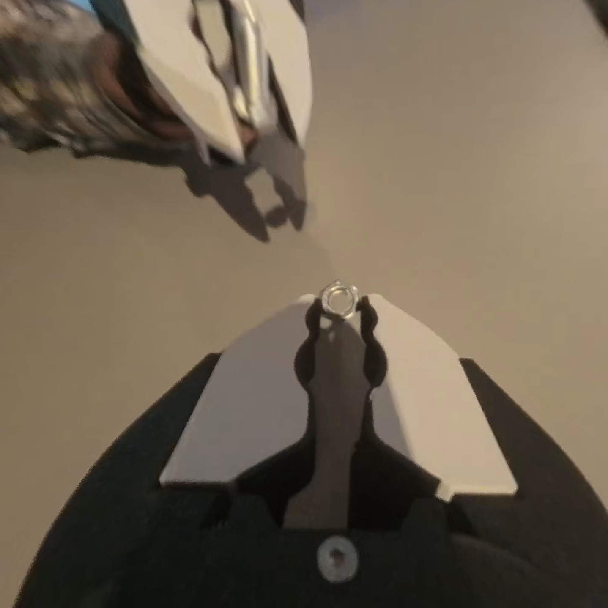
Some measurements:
Euclidean the surface at (23, 387)–the surface at (34, 466) ... 5 centimeters
the surface at (89, 301) z-depth ... 27 centimeters
farther from camera (the surface at (108, 220) vs the surface at (23, 387)) ... the surface at (108, 220)
straight-line distance the surface at (108, 220) to the surface at (411, 40) ... 32 centimeters
distance camera to the surface at (411, 40) ... 33 centimeters
the surface at (135, 294) / the surface at (89, 301) distance ... 3 centimeters
